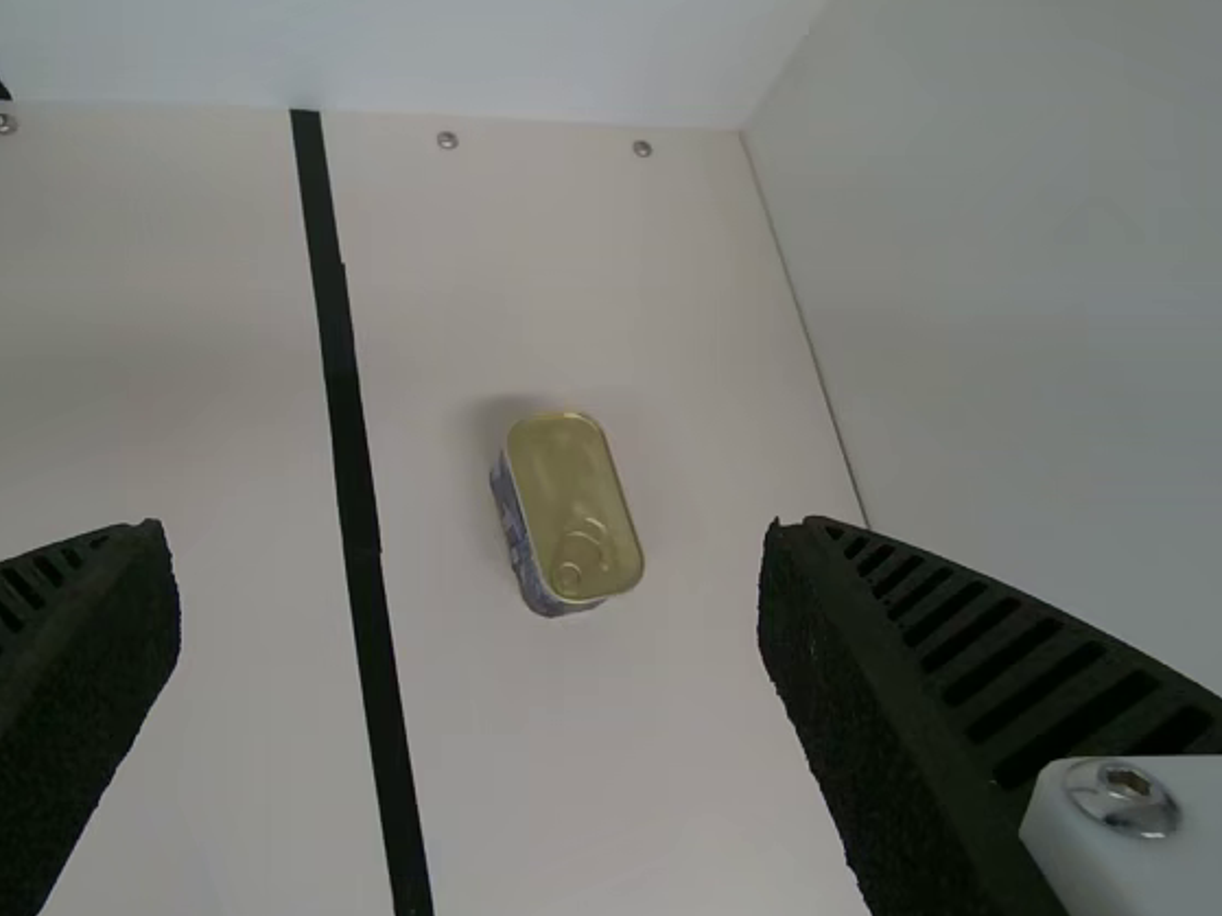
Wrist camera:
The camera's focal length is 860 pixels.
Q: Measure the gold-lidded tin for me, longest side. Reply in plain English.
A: Approximately 4.0 inches.
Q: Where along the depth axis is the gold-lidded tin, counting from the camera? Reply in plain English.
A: I'd say 16.9 inches.
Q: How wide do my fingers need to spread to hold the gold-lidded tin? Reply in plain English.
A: It's about 2.6 inches across.
